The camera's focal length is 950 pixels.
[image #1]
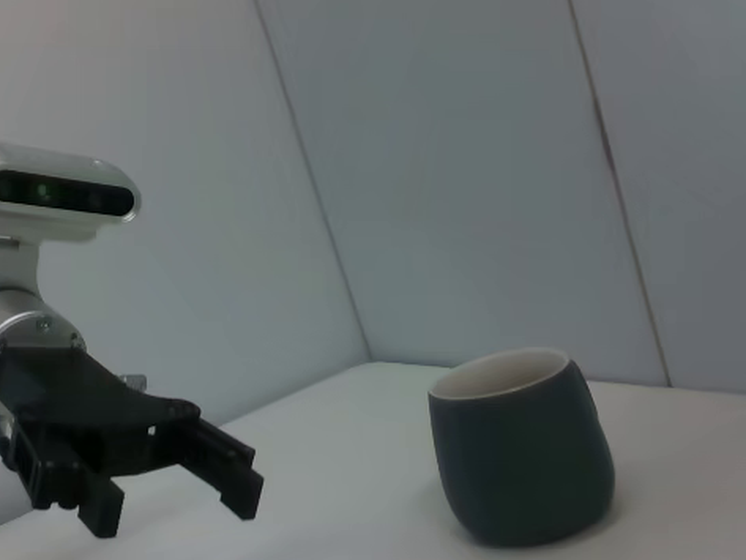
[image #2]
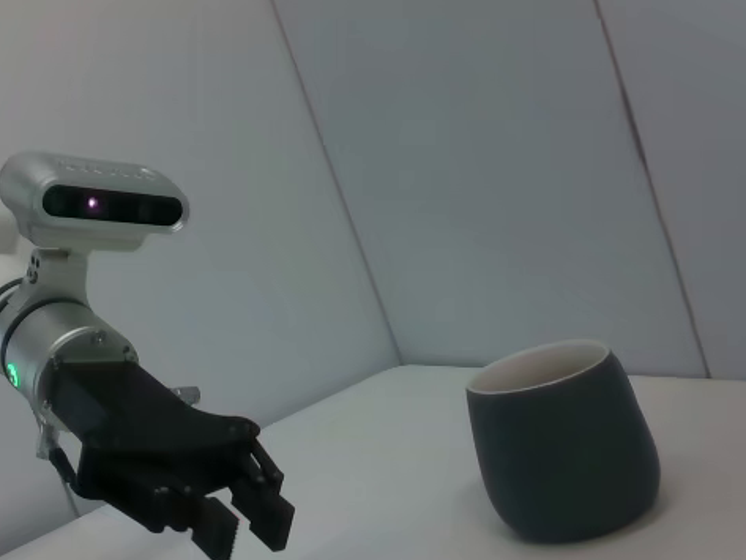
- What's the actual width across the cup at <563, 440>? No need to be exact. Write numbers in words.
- Eighty-nine millimetres
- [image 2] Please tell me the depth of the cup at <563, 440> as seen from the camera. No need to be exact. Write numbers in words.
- Four hundred ninety-eight millimetres
